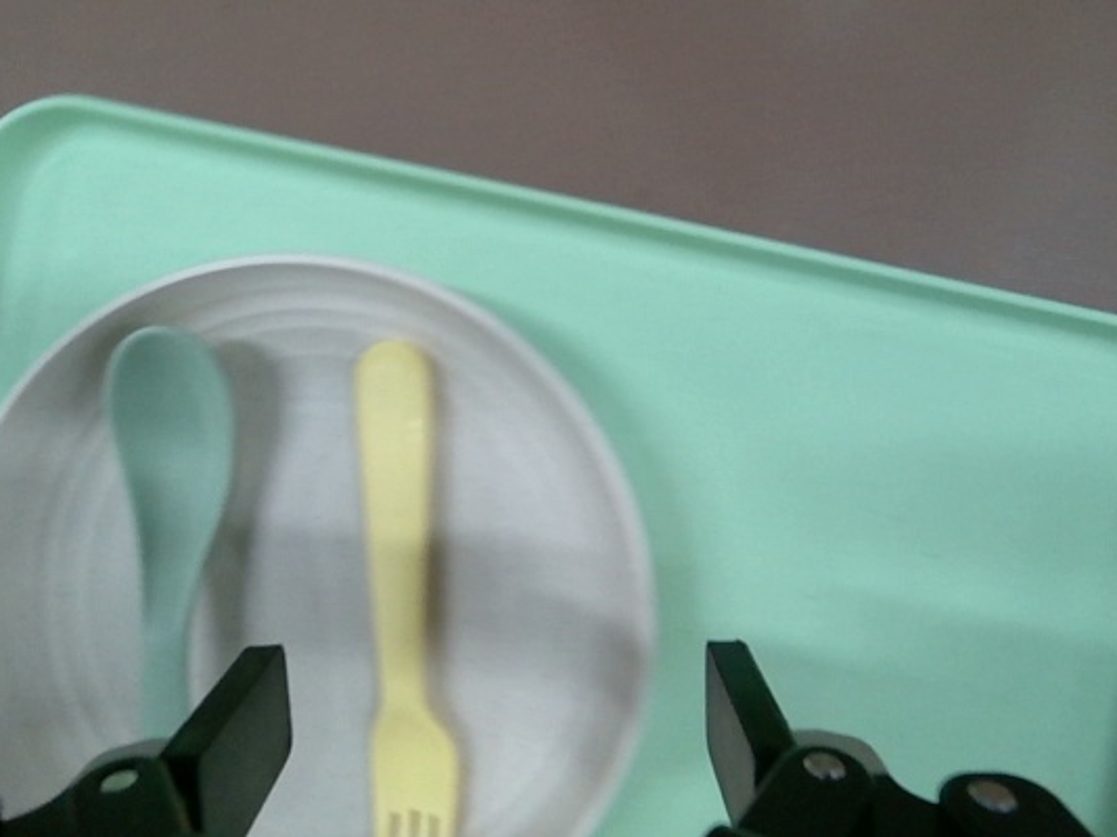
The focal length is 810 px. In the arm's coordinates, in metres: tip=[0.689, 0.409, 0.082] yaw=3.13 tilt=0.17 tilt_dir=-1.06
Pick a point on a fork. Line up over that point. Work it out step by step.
Fork: at (413, 754)
Spot straight below the gripper: (534, 581)
Gap right in the picture ~ -0.035 m
Gap up in the picture ~ -0.048 m
Picture right, in the arm's axes = (cos(yaw), sin(yaw)) = (cos(3.13), sin(3.13)) = (-1.000, 0.012)
Picture up, in the arm's axes = (-sin(yaw), cos(yaw)) = (-0.012, -1.000)
Move = gap right * picture right + gap up * picture up = -0.035 * (-1.000, 0.012) + (-0.048) * (-0.012, -1.000) = (0.036, 0.048) m
Goal = tip + move = (0.689, 0.409) + (0.036, 0.048) = (0.725, 0.457) m
Distance to move = sqrt(0.036**2 + 0.048**2) = 0.060 m
Already lined up (within 0.02 m)? 0.060 >= 0.02, so no
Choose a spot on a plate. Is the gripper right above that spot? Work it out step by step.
Plate: at (542, 593)
Spot straight below the gripper: (534, 581)
Gap right in the picture ~ 0.002 m
Gap up in the picture ~ -0.003 m
Picture right, in the arm's axes = (cos(yaw), sin(yaw)) = (cos(3.13), sin(3.13)) = (-1.000, 0.012)
Picture up, in the arm's axes = (-sin(yaw), cos(yaw)) = (-0.012, -1.000)
Move = gap right * picture right + gap up * picture up = 0.002 * (-1.000, 0.012) + (-0.003) * (-0.012, -1.000) = (-0.002, 0.003) m
Goal = tip + move = (0.689, 0.409) + (-0.002, 0.003) = (0.687, 0.412) m
Distance to move = sqrt((-0.002)**2 + 0.003**2) = 0.004 m
Lined up (within 0.02 m)? 0.004 < 0.02, so yes
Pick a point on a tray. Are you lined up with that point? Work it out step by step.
Tray: at (933, 488)
Spot straight below the gripper: (534, 581)
Gap right in the picture ~ 0.117 m
Gap up in the picture ~ 0.026 m
Picture right, in the arm's axes = (cos(yaw), sin(yaw)) = (cos(3.13), sin(3.13)) = (-1.000, 0.012)
Picture up, in the arm's axes = (-sin(yaw), cos(yaw)) = (-0.012, -1.000)
Move = gap right * picture right + gap up * picture up = 0.117 * (-1.000, 0.012) + 0.026 * (-0.012, -1.000) = (-0.117, -0.025) m
Goal = tip + move = (0.689, 0.409) + (-0.117, -0.025) = (0.572, 0.384) m
Distance to move = sqrt((-0.117)**2 + (-0.025)**2) = 0.120 m
Lined up (within 0.02 m)? 0.120 >= 0.02, so no
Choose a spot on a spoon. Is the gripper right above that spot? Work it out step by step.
Spoon: at (166, 390)
Spot straight below the gripper: (534, 581)
Gap right in the picture ~ -0.101 m
Gap up in the picture ~ 0.058 m
Picture right, in the arm's axes = (cos(yaw), sin(yaw)) = (cos(3.13), sin(3.13)) = (-1.000, 0.012)
Picture up, in the arm's axes = (-sin(yaw), cos(yaw)) = (-0.012, -1.000)
Move = gap right * picture right + gap up * picture up = -0.101 * (-1.000, 0.012) + 0.058 * (-0.012, -1.000) = (0.100, -0.059) m
Goal = tip + move = (0.689, 0.409) + (0.100, -0.059) = (0.789, 0.350) m
Distance to move = sqrt(0.100**2 + (-0.059)**2) = 0.116 m
Lined up (within 0.02 m)? 0.116 >= 0.02, so no
